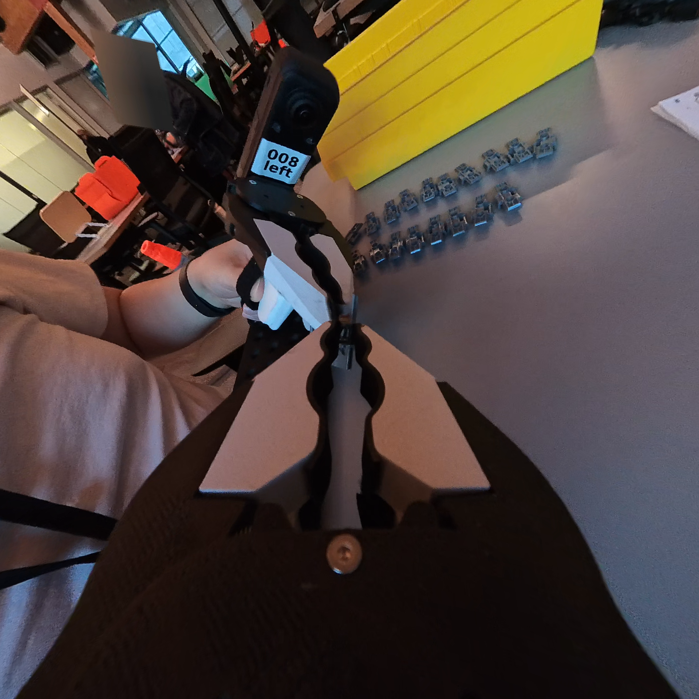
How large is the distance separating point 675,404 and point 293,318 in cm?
25.2

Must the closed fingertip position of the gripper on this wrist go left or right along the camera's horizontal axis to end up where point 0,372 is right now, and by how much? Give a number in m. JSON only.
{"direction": "left", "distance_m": 0.254}

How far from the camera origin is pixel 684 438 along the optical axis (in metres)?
0.12

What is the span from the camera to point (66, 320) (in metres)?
0.31

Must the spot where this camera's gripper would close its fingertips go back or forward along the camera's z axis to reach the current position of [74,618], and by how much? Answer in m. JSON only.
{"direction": "back", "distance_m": 0.107}

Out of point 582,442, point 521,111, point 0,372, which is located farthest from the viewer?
point 521,111

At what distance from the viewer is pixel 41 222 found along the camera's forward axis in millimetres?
2285

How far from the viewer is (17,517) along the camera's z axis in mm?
183

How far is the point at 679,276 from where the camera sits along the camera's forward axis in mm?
153

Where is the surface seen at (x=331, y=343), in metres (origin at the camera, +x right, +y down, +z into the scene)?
(-0.008, -0.003, 0.128)

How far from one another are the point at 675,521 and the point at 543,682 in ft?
0.41

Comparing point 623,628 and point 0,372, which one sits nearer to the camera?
point 623,628

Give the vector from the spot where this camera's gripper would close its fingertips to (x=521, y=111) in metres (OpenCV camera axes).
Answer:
(0.177, -0.230, 0.146)

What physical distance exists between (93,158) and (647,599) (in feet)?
21.66

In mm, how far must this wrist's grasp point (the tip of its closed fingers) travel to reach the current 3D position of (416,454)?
92

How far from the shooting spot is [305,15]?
130.6cm

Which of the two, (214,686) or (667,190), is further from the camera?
(667,190)

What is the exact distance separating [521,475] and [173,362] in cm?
64.6

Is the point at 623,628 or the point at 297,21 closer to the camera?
the point at 623,628

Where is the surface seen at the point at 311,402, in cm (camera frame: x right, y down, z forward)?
(-1.1, 1.6, 8.7)

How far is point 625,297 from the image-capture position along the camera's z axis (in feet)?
0.53

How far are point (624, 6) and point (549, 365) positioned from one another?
15.26 inches

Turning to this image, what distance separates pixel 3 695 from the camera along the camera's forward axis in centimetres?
16.0

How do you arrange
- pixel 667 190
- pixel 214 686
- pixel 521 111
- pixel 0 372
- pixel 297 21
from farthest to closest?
pixel 297 21 > pixel 521 111 > pixel 0 372 > pixel 667 190 > pixel 214 686

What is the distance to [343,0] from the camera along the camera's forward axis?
1044 millimetres

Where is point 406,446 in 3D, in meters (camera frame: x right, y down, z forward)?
(0.014, 0.024, 0.074)

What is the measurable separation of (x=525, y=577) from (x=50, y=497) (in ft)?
0.95
